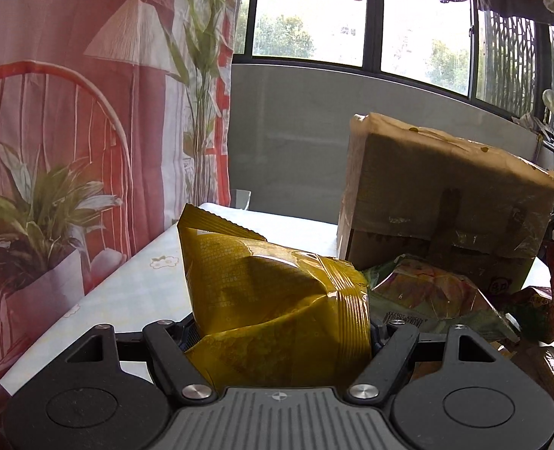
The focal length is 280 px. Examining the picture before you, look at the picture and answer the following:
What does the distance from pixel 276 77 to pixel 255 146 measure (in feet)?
1.34

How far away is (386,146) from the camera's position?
27.9 centimetres

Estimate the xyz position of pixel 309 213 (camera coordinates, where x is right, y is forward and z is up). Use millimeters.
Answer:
(195, 1680, 68)

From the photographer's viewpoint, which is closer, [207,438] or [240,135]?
[207,438]

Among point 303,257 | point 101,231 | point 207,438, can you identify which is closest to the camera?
point 207,438

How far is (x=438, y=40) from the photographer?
4.350 feet

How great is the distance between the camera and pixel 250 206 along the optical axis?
1.67 m

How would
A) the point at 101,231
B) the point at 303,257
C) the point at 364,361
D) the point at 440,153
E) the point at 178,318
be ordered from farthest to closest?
the point at 101,231 → the point at 178,318 → the point at 440,153 → the point at 303,257 → the point at 364,361

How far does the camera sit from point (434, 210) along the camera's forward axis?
0.956 feet

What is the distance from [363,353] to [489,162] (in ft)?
0.95

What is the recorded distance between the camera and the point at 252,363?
0.10 metres

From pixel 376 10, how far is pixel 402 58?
0.35m

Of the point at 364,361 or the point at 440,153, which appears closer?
the point at 364,361

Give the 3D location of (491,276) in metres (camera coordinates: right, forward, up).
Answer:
(0.294, 0.304, -0.065)

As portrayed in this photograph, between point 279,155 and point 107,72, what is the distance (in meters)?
1.28

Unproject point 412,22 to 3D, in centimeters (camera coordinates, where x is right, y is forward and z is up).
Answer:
(84.0, 130.2, 129.3)

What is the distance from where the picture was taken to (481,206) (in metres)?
0.28

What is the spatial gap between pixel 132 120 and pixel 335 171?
1308 mm

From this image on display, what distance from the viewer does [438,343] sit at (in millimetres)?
83

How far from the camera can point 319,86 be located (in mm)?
1393

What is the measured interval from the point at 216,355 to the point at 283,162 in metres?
1.52

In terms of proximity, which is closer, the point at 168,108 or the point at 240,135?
the point at 168,108

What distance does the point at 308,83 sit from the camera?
4.556 ft
